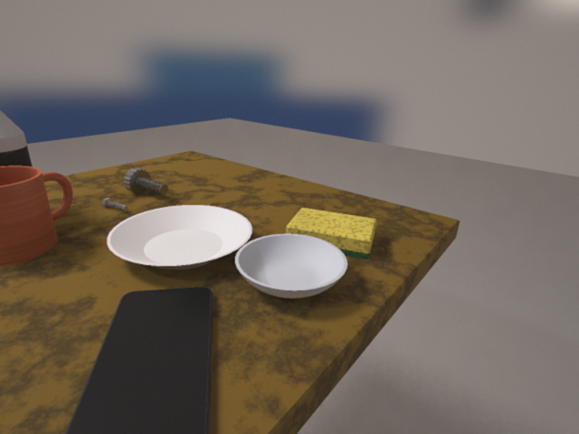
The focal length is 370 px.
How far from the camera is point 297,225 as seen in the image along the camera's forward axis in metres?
0.414

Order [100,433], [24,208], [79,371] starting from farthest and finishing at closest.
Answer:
[24,208] > [79,371] > [100,433]

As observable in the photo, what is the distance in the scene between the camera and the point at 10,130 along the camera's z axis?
0.417m

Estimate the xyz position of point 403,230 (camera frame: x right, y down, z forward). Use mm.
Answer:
(148, 17, 473)

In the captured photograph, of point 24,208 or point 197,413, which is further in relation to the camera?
point 24,208

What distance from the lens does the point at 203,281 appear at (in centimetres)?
34.8

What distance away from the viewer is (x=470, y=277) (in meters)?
1.829

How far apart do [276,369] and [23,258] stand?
290 millimetres

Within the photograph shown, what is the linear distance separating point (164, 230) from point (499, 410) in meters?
1.201

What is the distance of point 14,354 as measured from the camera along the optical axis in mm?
256

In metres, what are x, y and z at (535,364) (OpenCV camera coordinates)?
(0.874, 0.526, 1.301)

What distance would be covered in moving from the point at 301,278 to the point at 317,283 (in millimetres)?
17

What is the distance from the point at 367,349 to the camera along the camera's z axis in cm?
134.0

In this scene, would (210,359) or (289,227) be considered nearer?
(210,359)

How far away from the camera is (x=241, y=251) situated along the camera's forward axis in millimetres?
351

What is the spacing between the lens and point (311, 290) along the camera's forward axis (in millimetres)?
300

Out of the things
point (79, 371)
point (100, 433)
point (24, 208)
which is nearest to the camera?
point (100, 433)

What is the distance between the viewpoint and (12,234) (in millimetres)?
355

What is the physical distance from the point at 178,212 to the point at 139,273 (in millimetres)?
116

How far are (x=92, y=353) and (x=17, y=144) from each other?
0.300 metres

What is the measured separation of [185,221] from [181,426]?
279 millimetres

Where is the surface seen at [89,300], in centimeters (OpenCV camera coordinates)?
(-17.3, 7.2, 31.5)
